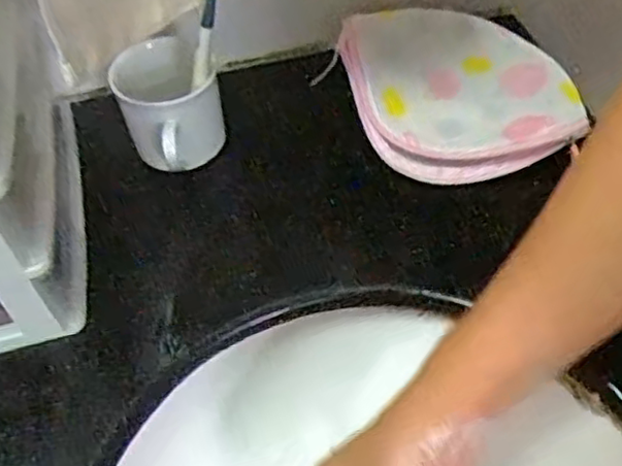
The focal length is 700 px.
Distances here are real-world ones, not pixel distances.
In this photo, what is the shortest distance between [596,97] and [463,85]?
0.243 m

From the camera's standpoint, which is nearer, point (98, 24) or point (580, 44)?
point (98, 24)

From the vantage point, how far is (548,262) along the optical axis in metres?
0.364

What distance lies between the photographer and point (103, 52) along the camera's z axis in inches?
17.17

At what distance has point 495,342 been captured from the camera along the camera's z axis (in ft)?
1.200

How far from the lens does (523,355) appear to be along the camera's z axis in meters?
0.365

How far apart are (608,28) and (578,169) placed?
0.421 m

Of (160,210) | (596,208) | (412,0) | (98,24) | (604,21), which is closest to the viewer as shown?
(596,208)

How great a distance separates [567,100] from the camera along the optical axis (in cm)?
55.9

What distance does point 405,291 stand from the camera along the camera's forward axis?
0.491 m

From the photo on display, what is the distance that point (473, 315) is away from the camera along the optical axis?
1.228ft

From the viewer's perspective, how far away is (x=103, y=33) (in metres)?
0.429

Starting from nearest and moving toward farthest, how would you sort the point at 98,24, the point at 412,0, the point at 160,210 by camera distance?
the point at 98,24, the point at 160,210, the point at 412,0

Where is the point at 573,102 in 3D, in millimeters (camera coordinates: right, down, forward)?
(211, -105, 556)

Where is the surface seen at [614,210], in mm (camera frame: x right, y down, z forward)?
(156, -11, 355)

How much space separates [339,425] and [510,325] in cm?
21.8

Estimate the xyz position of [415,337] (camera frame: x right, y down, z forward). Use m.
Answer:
(0.079, 0.080, 0.531)

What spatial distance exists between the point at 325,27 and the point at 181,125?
18.4 cm

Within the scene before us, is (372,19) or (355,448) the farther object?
(372,19)

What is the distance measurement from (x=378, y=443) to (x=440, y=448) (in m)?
0.034

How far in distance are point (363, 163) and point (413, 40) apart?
0.381 feet

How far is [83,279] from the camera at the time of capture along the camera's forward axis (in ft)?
1.595

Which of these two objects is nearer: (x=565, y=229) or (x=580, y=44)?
(x=565, y=229)
